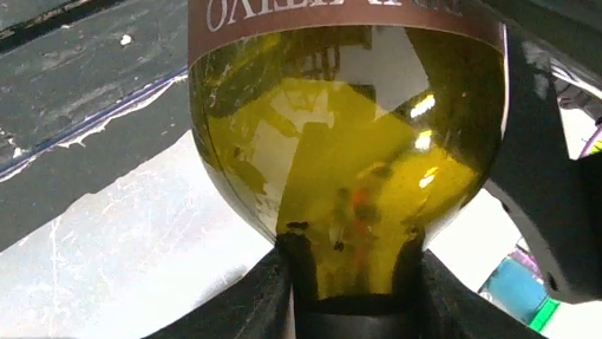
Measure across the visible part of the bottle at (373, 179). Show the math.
Real size ≈ 5.7 cm
Endpoints: (213, 179), (484, 179)
Size in the image = 484 − 213 = 271 px
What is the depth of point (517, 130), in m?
0.172
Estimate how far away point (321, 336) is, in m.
0.103
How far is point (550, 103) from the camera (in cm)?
17.6
